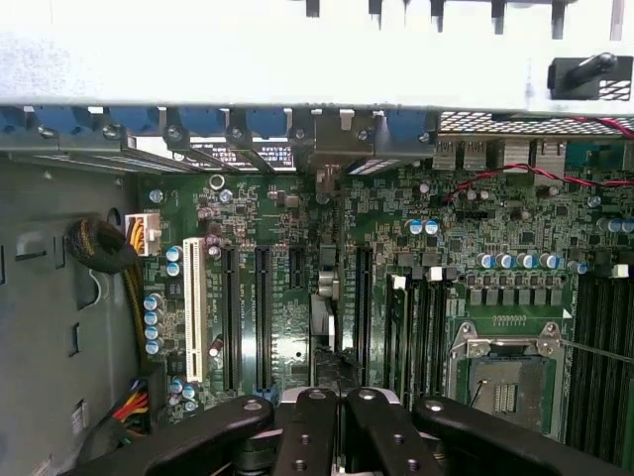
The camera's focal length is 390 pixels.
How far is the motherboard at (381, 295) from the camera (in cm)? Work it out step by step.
Real size: about 28.7 cm
Edge pixels: (145, 284), (597, 306)
Apparent size = sqrt((597 - 145)^2 + (306 - 284)^2) = 453 px
Distance from the camera = focal length * real size / apparent size = 390 * 28.7 / 453 = 24.7 cm
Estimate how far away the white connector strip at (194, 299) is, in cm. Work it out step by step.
Real size: about 8.6 cm
Edge pixels: (193, 238), (197, 381)
Apparent size = sqrt((197 - 193)^2 + (381 - 238)^2) = 143 px
Distance from the camera = focal length * real size / apparent size = 390 * 8.6 / 143 = 23.5 cm
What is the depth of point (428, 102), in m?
0.087
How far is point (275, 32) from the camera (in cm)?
8.3
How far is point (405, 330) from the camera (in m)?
0.242
